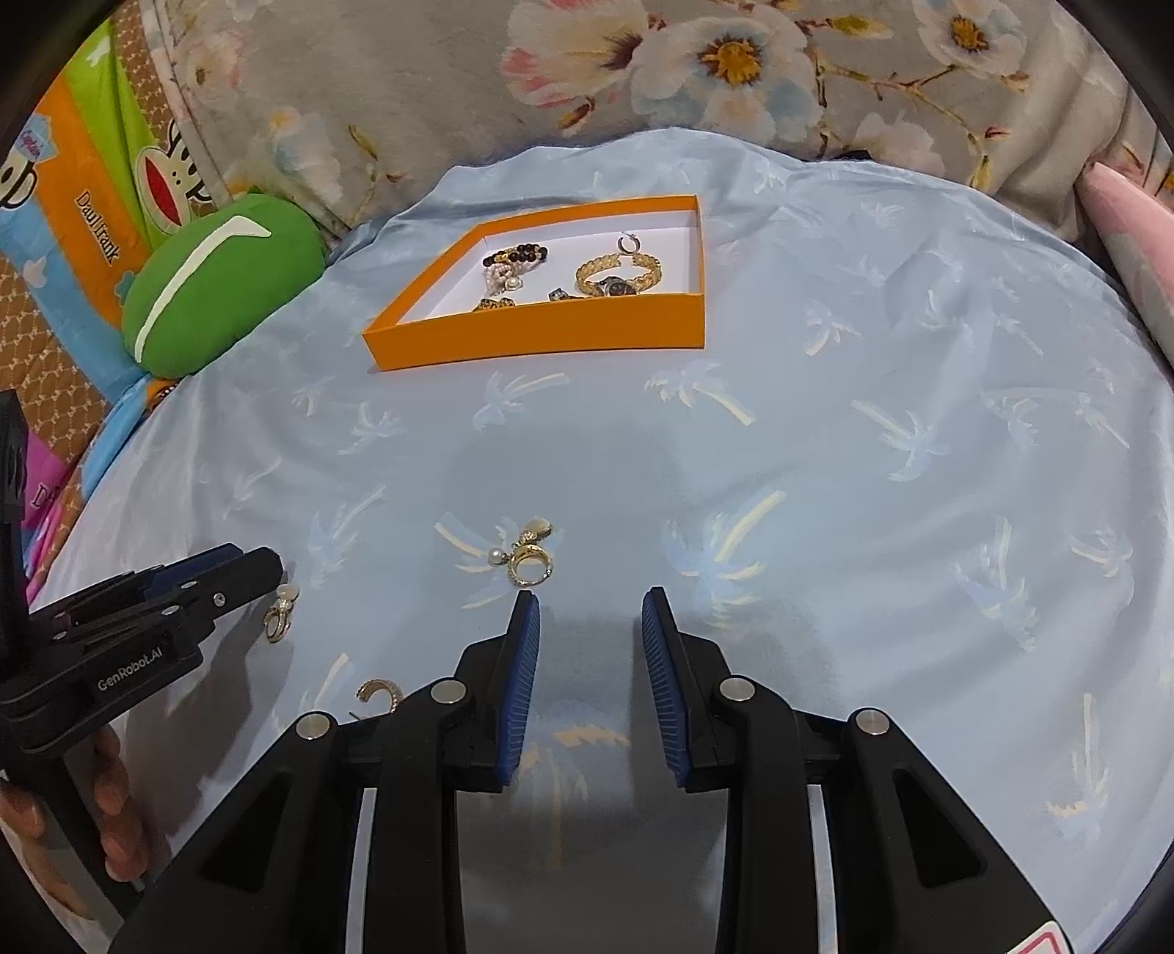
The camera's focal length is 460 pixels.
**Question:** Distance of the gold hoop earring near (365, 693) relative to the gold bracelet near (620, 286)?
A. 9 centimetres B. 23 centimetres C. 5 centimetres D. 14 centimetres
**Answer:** B. 23 centimetres

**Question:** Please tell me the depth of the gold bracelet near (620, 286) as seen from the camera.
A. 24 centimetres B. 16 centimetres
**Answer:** A. 24 centimetres

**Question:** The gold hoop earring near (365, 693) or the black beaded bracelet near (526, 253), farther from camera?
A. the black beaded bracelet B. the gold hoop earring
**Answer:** A. the black beaded bracelet

